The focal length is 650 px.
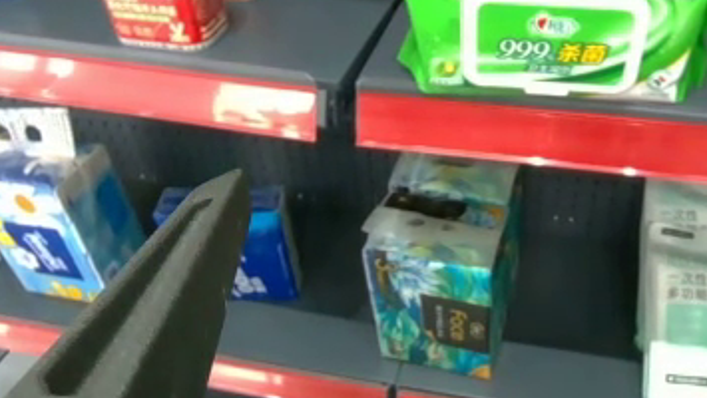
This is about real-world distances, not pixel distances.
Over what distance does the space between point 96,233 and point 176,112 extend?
0.323 meters

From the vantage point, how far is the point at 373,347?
0.765m

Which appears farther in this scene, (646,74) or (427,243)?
(427,243)

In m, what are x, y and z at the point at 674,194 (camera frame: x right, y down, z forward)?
(0.385, -0.007, 0.744)

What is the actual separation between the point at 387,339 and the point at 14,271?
0.452 m

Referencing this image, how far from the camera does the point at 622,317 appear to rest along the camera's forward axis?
0.766m

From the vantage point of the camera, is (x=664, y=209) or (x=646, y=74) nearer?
(x=646, y=74)

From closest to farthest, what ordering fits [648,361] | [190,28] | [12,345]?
[190,28] < [648,361] < [12,345]

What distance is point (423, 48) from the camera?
0.444m

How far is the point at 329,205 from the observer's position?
95.3cm

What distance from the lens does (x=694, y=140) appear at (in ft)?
1.362

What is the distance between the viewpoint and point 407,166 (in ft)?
2.399

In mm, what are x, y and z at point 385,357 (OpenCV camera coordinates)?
(38, 182, 750)

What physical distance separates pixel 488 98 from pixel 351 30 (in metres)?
0.146

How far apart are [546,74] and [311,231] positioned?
1.809 feet

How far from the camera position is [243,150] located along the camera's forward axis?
3.096 feet

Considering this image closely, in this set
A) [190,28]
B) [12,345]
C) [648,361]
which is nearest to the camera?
[190,28]

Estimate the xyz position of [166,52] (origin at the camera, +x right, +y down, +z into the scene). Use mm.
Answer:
(-136, -108, 521)

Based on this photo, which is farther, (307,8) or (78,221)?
(78,221)

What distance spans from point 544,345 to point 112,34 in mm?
544

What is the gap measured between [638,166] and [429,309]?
29.7 centimetres

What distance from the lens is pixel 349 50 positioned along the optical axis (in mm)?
514

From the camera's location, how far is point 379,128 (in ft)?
1.573
